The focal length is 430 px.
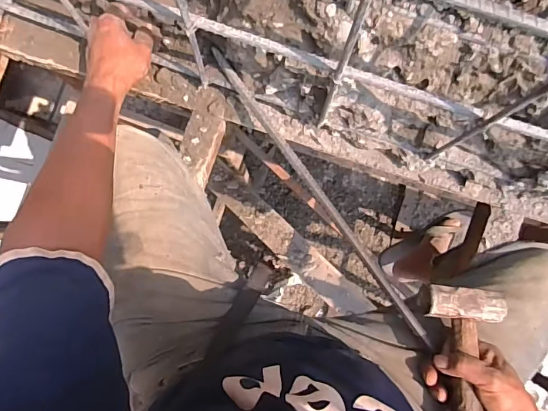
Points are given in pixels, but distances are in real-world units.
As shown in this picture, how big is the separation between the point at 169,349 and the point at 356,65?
1.308 feet

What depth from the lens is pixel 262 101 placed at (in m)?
0.613

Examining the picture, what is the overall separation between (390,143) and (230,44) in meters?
0.255

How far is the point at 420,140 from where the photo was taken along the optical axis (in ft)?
1.898

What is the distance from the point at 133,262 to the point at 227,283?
0.122 metres

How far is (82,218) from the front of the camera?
1.310 ft

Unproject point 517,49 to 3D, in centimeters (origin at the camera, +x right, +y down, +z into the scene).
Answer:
(24.6, -15.9, 43.9)

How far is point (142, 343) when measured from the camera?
526 millimetres

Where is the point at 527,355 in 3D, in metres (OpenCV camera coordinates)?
(0.315, 0.187, 0.539)

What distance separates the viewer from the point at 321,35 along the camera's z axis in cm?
46.7

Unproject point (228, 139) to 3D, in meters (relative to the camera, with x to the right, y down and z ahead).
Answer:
(-0.182, -0.266, 1.746)

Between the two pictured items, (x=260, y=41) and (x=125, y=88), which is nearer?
(x=260, y=41)

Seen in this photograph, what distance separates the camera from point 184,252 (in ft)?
1.823

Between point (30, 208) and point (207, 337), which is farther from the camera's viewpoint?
point (207, 337)

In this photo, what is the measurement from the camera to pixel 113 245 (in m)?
0.546

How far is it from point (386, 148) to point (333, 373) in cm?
34.4

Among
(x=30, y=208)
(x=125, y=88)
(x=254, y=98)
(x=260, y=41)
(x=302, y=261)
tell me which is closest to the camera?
(x=30, y=208)

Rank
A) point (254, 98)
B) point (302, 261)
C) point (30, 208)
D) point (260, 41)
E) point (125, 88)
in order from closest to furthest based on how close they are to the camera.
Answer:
point (30, 208) < point (260, 41) < point (125, 88) < point (254, 98) < point (302, 261)

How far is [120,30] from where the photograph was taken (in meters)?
0.512

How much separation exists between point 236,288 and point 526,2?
0.446m

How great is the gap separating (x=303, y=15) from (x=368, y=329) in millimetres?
394

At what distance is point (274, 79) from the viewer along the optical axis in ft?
1.850

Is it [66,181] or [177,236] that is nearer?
[66,181]
